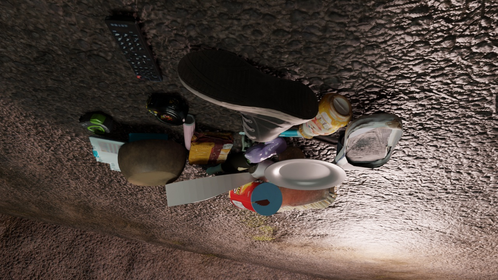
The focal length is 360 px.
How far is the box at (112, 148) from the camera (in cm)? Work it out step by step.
Edges: (91, 144), (167, 138)
Physical size across the view ≈ 19.8 cm
Apparent size = √((167 − 91)² + (144 − 138)²) = 76 px
Depth = focal length × physical size ÷ apparent size = 360 × 19.8 ÷ 76 = 93.8 cm
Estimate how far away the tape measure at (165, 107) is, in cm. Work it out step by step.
Edges: (146, 108), (188, 108)
Physical size across the view ≈ 8.5 cm
Apparent size = 188 − 146 = 42 px
Depth = focal length × physical size ÷ apparent size = 360 × 8.5 ÷ 42 = 72.9 cm
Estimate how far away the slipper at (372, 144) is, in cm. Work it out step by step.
Edges: (339, 138), (400, 138)
Physical size across the view ≈ 11.6 cm
Apparent size = 400 − 339 = 61 px
Depth = focal length × physical size ÷ apparent size = 360 × 11.6 ÷ 61 = 68.5 cm
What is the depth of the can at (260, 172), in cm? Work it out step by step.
Edges: (268, 159), (261, 181)
Physical size across the view ≈ 5.8 cm
Apparent size = √((268 − 261)² + (181 − 159)²) = 23 px
Depth = focal length × physical size ÷ apparent size = 360 × 5.8 ÷ 23 = 90.8 cm
